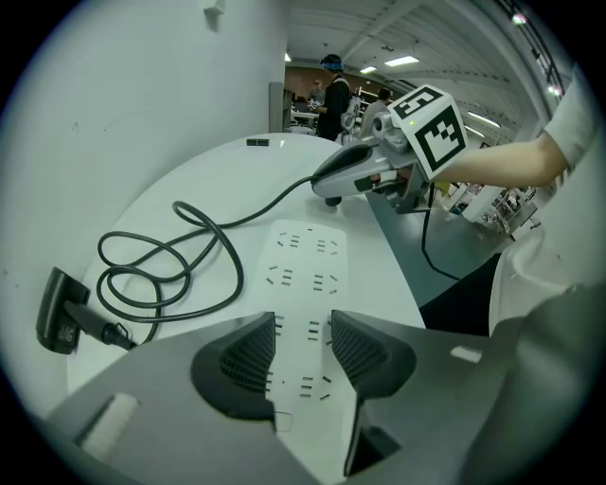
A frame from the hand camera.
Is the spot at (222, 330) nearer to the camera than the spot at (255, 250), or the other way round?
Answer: spot at (222, 330)
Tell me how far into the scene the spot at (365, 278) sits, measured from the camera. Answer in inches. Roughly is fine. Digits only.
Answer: 7
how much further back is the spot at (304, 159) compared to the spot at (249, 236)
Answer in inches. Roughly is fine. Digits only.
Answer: 7
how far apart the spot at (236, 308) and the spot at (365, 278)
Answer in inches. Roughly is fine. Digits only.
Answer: 6
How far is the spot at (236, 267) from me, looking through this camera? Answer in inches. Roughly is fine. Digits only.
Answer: 6
